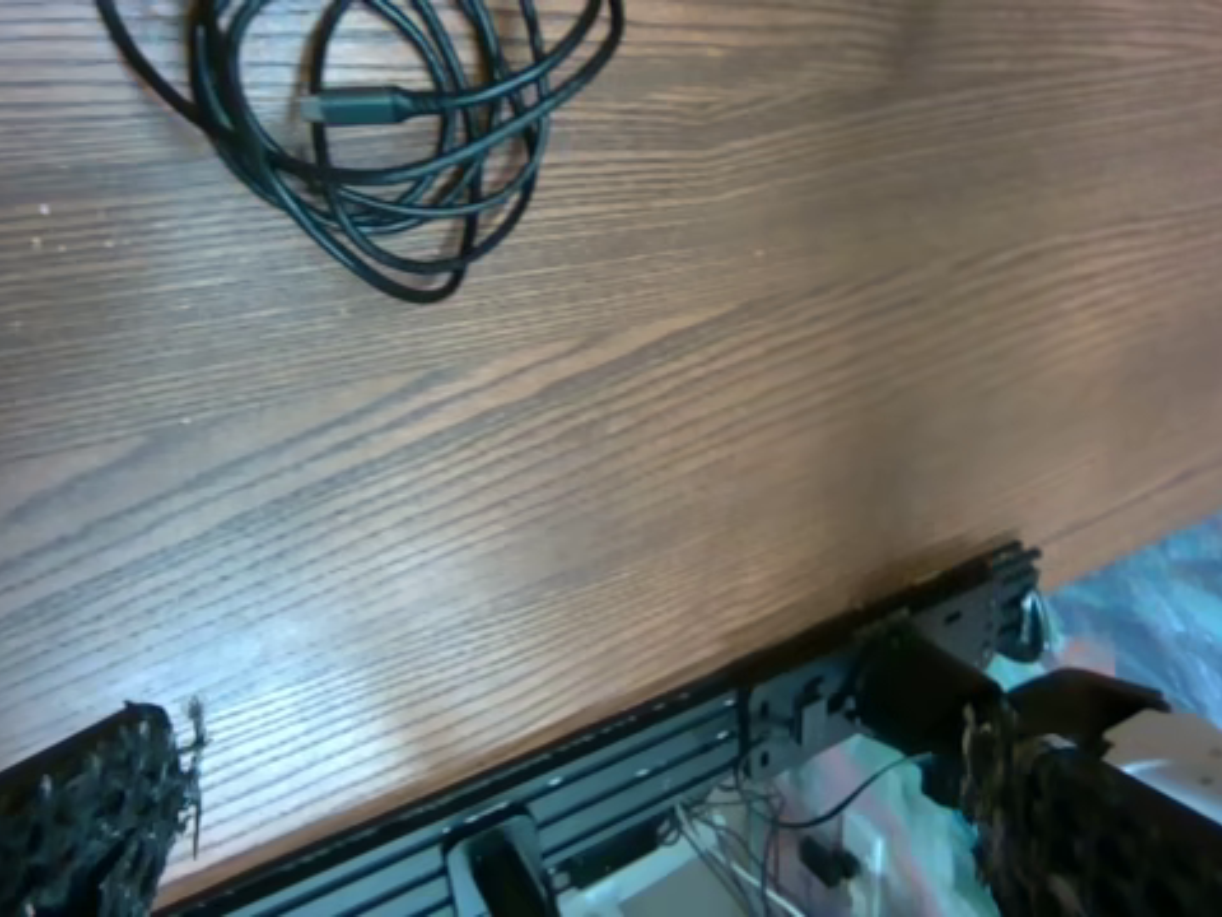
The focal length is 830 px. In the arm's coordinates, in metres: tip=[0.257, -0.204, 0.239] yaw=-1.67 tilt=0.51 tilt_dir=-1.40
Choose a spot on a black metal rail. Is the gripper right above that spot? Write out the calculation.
Black metal rail: at (612, 750)
Going straight down, the gripper lands at: (265, 356)
Error right in the image: about 0.142 m
Error up in the image: about -0.215 m
Image right, in the arm's axes = (cos(yaw), sin(yaw)) = (cos(-1.67), sin(-1.67)) = (-0.099, -0.995)
Image up, in the arm's axes = (-sin(yaw), cos(yaw)) = (0.995, -0.099)
Move = error right * image right + error up * image up = 0.142 * (-0.099, -0.995) + (-0.215) * (0.995, -0.099) = (-0.228, -0.120) m
Goal = tip + move = (0.257, -0.204) + (-0.228, -0.120) = (0.029, -0.324) m
Length of the move = sqrt((-0.228)^2 + (-0.120)^2) = 0.258 m
Lined up (within 0.02 m)? 0.258 >= 0.02, so no
